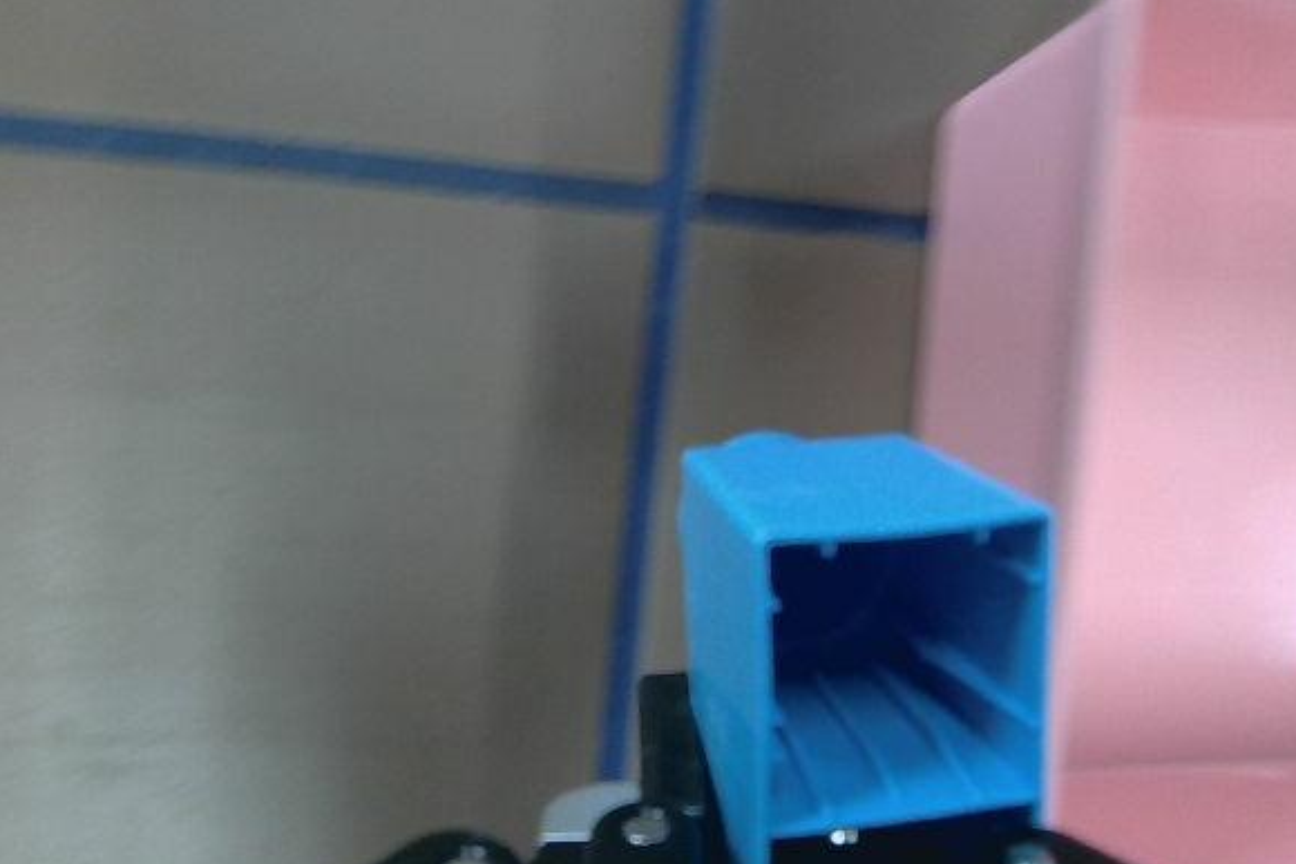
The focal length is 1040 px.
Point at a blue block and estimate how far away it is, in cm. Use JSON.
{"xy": [870, 579], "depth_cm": 15.1}
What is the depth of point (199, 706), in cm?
30.5
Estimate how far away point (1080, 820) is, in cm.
34.7
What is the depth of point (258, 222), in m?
0.306
